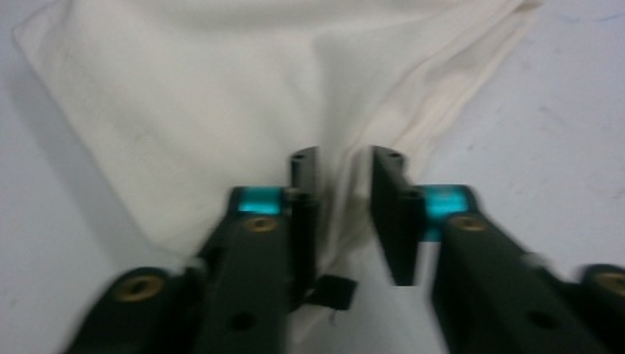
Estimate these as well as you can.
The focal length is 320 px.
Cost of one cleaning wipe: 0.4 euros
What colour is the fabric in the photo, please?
The fabric is an off-white or cream colour.
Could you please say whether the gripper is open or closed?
The gripper is open, with a gap between its two fingers.
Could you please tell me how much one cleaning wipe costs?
One cleaning wipe costs 0.4 euros.
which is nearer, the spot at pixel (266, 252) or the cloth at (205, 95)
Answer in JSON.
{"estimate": "spot at pixel (266, 252)"}
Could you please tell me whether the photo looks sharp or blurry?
Rather blurry overall.
